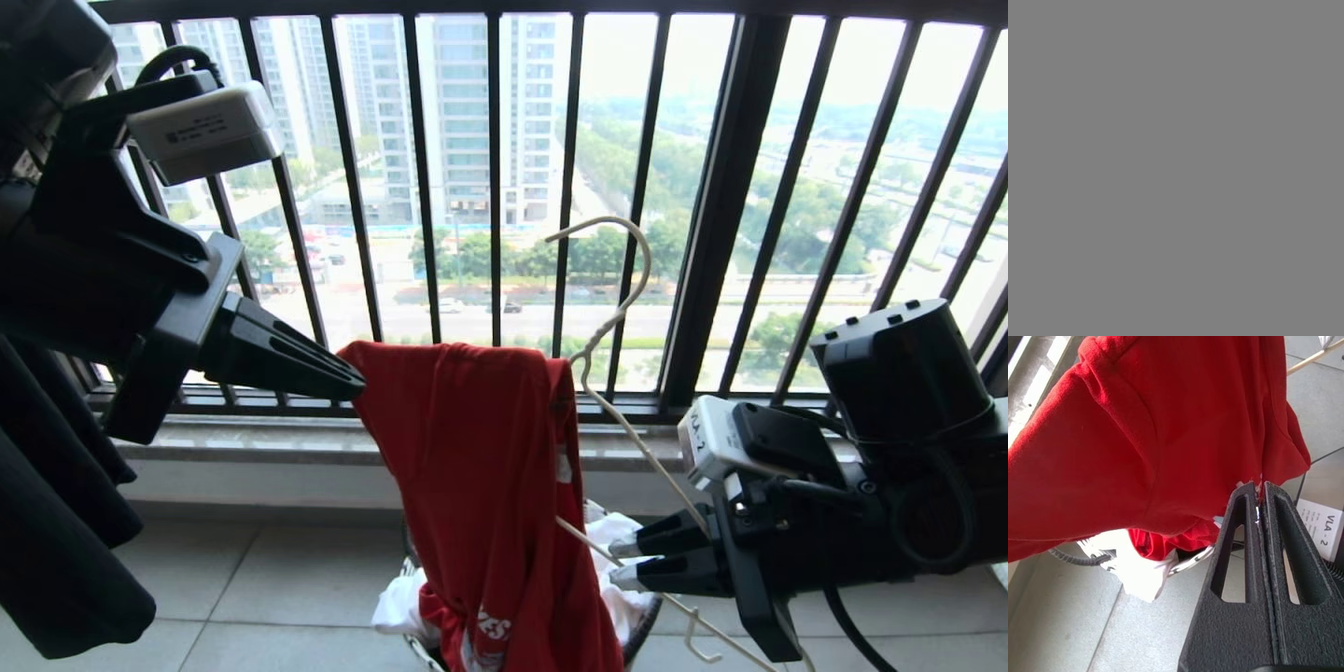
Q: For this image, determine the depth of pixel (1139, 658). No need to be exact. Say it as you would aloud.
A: ninety-five centimetres
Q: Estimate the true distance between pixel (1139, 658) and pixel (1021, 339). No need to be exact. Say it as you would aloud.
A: seventy-nine centimetres
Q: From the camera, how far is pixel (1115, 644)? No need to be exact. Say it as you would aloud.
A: ninety-seven centimetres
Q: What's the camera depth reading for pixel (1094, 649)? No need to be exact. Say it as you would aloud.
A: ninety-eight centimetres
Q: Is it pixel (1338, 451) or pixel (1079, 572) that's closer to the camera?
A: pixel (1338, 451)
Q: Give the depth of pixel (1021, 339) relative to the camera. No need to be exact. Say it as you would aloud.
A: eighty-four centimetres
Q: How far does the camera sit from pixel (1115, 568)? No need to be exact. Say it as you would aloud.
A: sixty-seven centimetres
